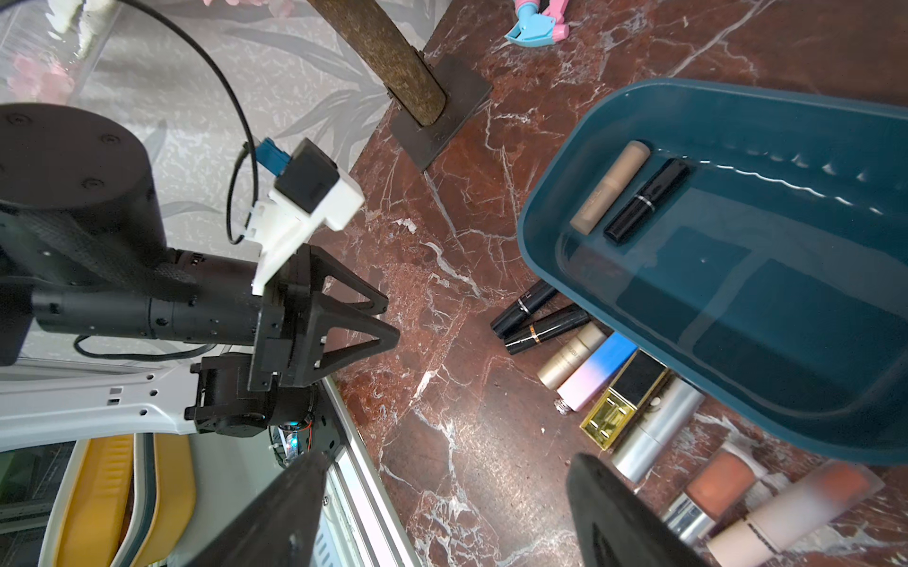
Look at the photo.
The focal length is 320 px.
How far forward along the tool axis does the black lipstick near (x=645, y=200) sit relative to the gripper's fingertips (cm)? Return JSON.
=> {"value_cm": 20.5}
find the forward offset of the beige lipstick near (x=610, y=186) from the fingertips along the gripper's axis
Give it in cm. Return JSON.
=> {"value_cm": 23.1}
For alignment with the black lipstick near (x=645, y=200), what lateral step should the arm take (cm)? Return JSON. Use signs: + is left.
=> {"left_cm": -16.7}
Side offset from my fingertips to the beige lipstick near (x=610, y=186) (cm)? Return JSON. Positive means left.
=> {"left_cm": -14.8}
Based on the hand-eye camera, up or down to aim at the black lipstick near (x=645, y=200)? Return JSON.
=> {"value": "up"}
Vertical offset of the beige lipstick near (x=610, y=186) w.r.t. gripper axis, end-effector frame. Give it in cm. Return JSON. Count down as positive.
=> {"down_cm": -3.4}
